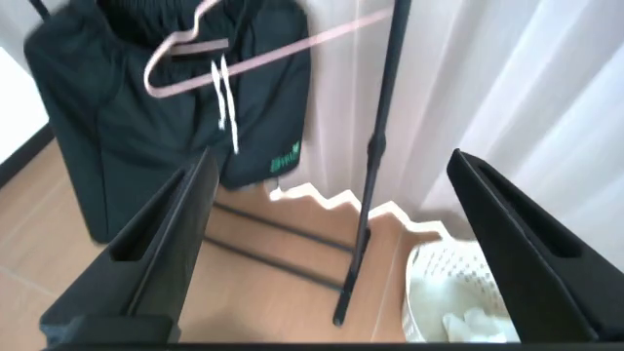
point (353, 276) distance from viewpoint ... 1239 millimeters
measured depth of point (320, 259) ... 1321 millimeters
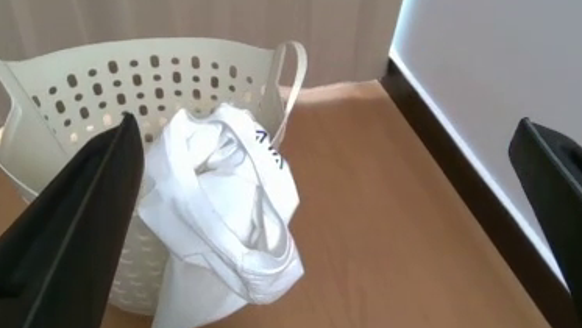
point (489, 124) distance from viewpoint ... 971 millimeters
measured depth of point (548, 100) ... 819 millimeters
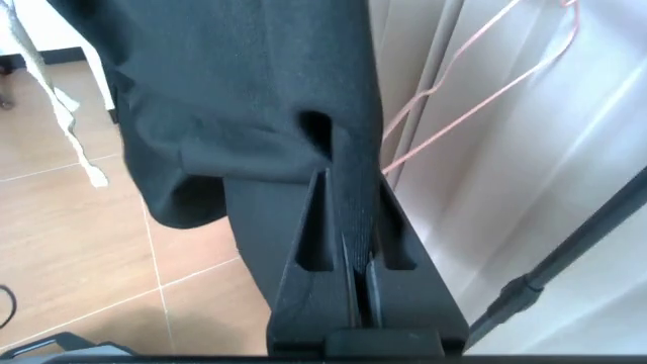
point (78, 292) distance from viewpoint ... 1149 millimeters
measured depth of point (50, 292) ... 1138 millimeters
